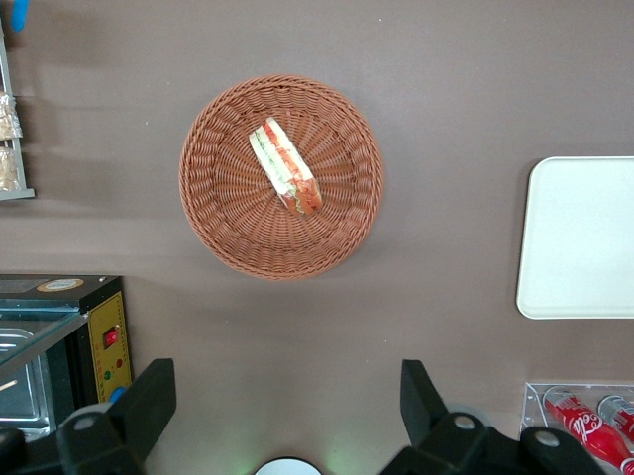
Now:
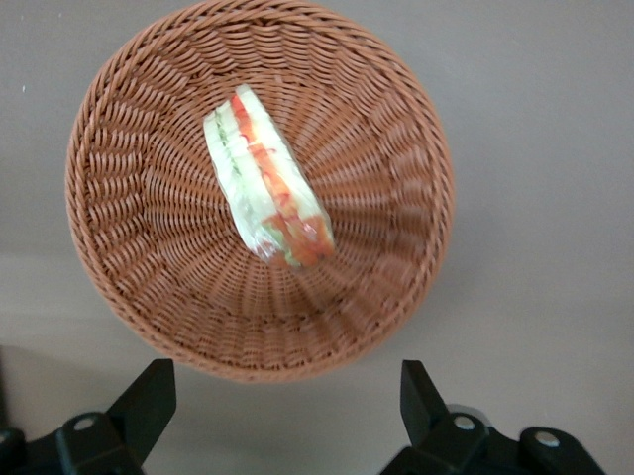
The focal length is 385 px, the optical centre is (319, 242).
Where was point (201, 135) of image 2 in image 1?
[247, 144]
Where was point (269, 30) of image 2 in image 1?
[284, 90]
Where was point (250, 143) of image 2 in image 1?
[277, 147]
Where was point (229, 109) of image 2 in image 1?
[263, 130]
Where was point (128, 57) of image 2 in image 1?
[213, 106]
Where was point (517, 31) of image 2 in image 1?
[415, 83]
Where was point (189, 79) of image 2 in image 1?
[240, 115]
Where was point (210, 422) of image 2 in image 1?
[252, 319]
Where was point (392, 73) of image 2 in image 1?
[347, 110]
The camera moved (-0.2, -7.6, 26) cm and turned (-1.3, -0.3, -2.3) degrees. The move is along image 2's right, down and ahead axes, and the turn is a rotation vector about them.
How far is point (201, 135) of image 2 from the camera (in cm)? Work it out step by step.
In image 1: (247, 144)
Lens distortion: small
Corrected for the turn = (247, 144) rotated by (1.3, 0.3, 2.3) degrees = (253, 132)
Parallax in x = 253 − 201 = 52 px
Pixels from centre = 253 − 319 = -66 px
Depth = (focal length × move right − pixels from centre × move ahead) / parallax = (385 × (-0.2) − (-66) × 26) / 52 = (-77 − (-1716)) / 52 = 1639 / 52 = 31.5 cm
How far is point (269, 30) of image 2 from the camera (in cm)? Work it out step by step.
In image 1: (284, 90)
Lens distortion: small
Corrected for the turn = (284, 90) rotated by (1.3, 0.3, 2.3) degrees = (292, 79)
Parallax in y = 79 − 30 = 49 px
Pixels from centre = 79 − 242 = -163 px
Depth = (focal length × move down − pixels from centre × move ahead) / parallax = (385 × (-7.6) − (-163) × 26) / 49 = (-2926 − (-4238)) / 49 = 1312 / 49 = 26.8 cm
